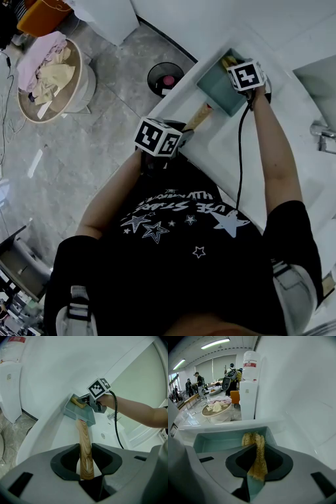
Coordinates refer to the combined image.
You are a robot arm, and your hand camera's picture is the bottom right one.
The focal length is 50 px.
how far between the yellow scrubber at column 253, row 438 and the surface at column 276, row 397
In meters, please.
0.306 m
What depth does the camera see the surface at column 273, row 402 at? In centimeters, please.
33.4 cm
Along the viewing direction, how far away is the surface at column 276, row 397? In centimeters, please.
29.1 cm
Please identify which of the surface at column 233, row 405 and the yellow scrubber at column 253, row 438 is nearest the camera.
the yellow scrubber at column 253, row 438
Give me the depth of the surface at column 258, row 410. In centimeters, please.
85.7 cm
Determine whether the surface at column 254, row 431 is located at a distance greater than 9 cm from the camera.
yes
